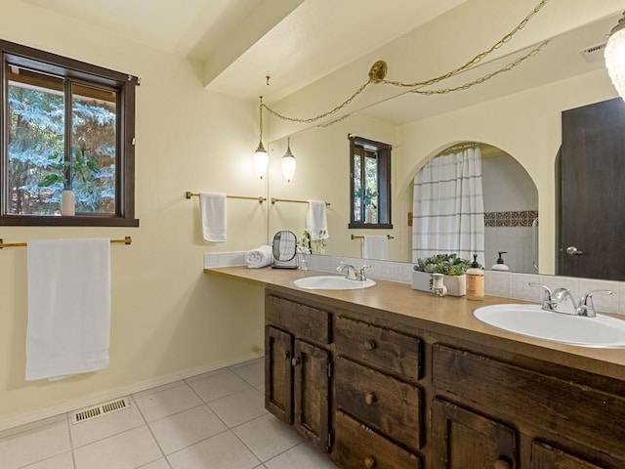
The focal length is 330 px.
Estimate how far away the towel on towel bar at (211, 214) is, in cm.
255.3
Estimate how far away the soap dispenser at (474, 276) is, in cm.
142.9
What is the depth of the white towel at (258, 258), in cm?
257.4
